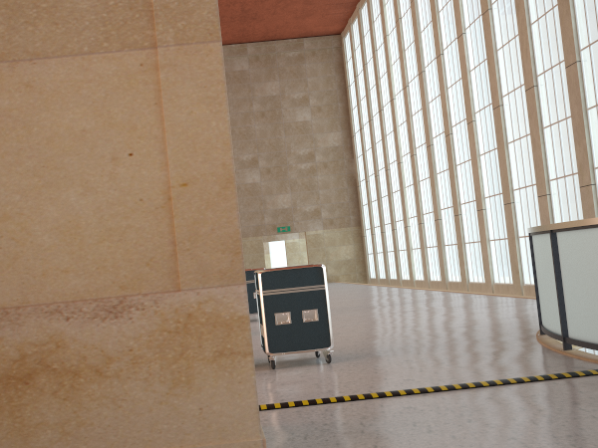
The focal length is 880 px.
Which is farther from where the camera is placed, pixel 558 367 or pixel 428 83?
pixel 428 83

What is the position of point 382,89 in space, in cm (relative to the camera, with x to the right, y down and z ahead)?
(479, -783, 5169)

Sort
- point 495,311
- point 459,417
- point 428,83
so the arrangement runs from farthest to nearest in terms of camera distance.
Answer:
point 428,83 > point 495,311 > point 459,417

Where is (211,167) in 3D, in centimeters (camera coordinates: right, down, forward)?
(-73, -47, 738)

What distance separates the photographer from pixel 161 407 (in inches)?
285

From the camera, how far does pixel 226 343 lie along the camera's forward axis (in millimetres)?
7313

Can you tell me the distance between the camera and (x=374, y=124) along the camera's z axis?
54938mm

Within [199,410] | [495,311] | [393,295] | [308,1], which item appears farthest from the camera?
[308,1]

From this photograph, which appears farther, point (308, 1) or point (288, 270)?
point (308, 1)

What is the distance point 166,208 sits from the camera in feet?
24.1

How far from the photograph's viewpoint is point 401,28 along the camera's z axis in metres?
45.4

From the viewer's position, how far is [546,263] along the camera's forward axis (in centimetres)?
1309

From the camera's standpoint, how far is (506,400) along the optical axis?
903 cm

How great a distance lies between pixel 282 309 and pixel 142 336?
6379 mm

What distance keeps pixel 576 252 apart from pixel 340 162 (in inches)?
2001

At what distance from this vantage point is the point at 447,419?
830 cm

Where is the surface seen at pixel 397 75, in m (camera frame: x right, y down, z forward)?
(5.21, -7.96, 47.68)

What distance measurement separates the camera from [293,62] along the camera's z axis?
62.3m

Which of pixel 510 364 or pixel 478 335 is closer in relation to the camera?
pixel 510 364

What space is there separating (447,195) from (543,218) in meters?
11.5

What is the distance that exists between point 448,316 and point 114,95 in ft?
48.6

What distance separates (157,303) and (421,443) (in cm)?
247

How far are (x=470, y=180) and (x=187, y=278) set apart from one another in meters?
30.6
